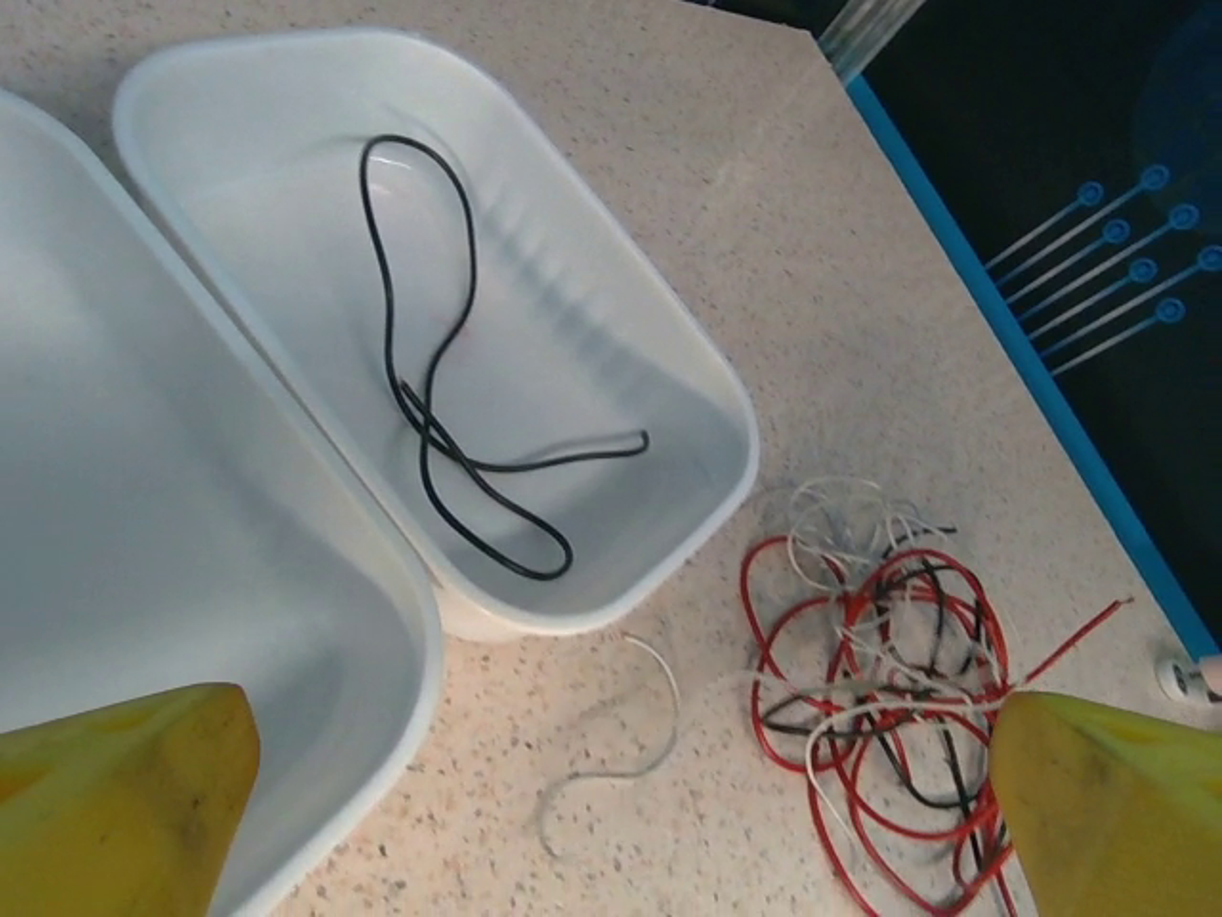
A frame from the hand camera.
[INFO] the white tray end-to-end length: 245 mm
